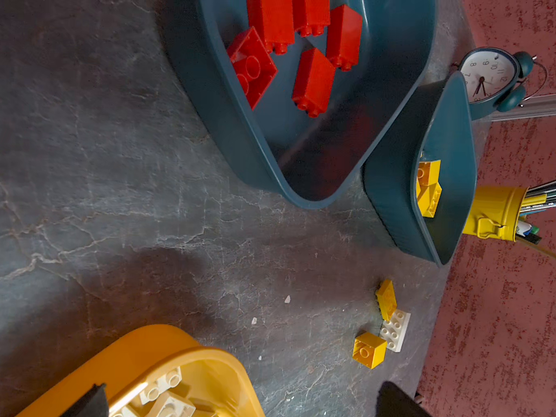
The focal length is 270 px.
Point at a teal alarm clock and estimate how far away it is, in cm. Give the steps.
Position in the image: (494, 70)
Edge pixels: (496, 48), (511, 108)
Size in pixels = √((511 - 496)² + (108 - 48)²) = 62 px
Physical size ≈ 9.3 cm
Distance = focal length · physical size / size in pixels = 270 · 9.3 / 62 = 40.5 cm
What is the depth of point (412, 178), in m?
0.28
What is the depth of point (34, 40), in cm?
13.3
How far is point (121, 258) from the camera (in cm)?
17.8
